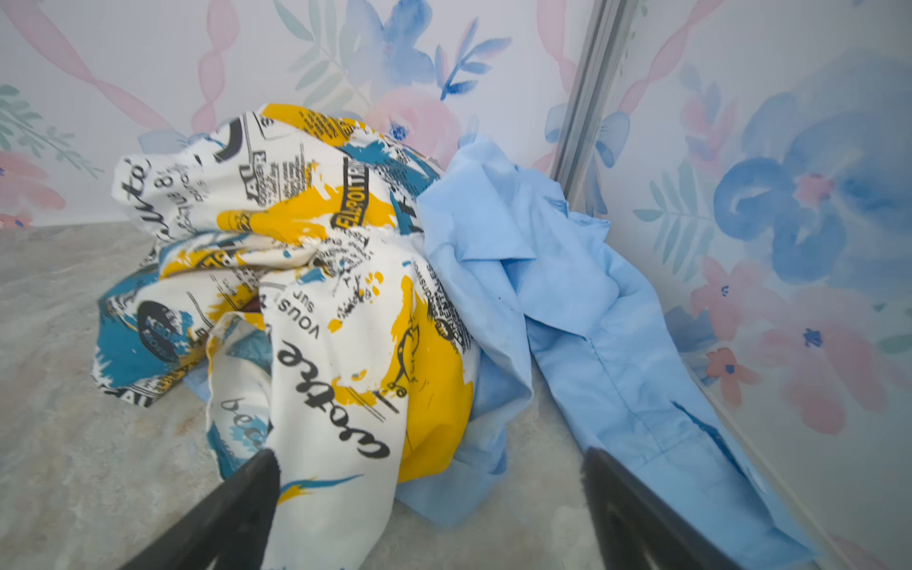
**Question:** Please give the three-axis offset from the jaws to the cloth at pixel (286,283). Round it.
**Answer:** Left 8 cm / up 1 cm / forward 9 cm.

